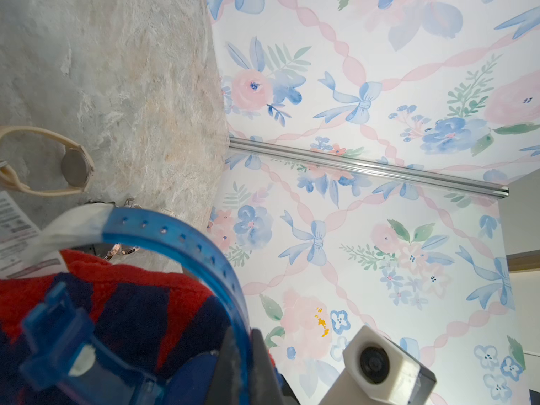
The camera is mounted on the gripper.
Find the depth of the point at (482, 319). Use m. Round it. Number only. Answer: 0.74
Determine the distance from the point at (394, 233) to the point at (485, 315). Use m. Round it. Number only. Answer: 0.30
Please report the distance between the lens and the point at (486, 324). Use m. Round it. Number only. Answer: 0.74
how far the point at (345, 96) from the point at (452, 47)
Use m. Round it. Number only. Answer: 0.21
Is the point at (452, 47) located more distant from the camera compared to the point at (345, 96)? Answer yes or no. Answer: no
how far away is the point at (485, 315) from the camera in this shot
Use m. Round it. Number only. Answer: 0.74
